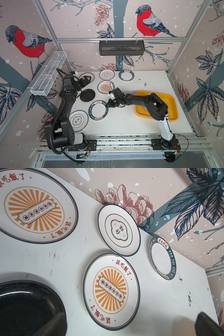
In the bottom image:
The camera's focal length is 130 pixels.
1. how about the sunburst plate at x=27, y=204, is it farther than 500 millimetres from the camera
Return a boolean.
False
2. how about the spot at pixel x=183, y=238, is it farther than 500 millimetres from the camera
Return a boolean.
True
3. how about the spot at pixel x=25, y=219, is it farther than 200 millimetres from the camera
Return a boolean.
True
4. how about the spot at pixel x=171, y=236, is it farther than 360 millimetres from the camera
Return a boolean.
True
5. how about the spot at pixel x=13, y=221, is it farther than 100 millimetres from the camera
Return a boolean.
True
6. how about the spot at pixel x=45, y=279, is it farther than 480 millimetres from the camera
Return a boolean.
False
